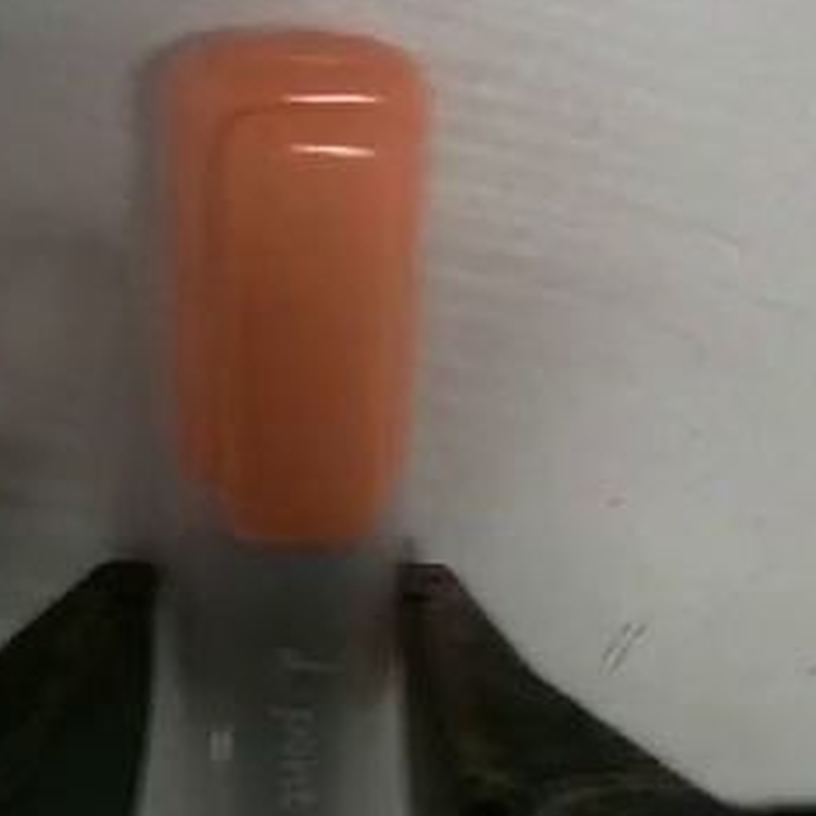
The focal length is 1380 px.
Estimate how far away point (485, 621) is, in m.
0.132
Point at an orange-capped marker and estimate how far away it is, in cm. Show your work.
Position in the image: (295, 127)
Opposite edges: (295, 33), (295, 541)
Size in pixels = 541 - 33 = 508 px
Actual size ≈ 4.6 cm
Distance = focal length × actual size / size in pixels = 1380 × 4.6 / 508 = 12.5 cm
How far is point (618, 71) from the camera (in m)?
0.132
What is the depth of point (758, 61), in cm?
13.3
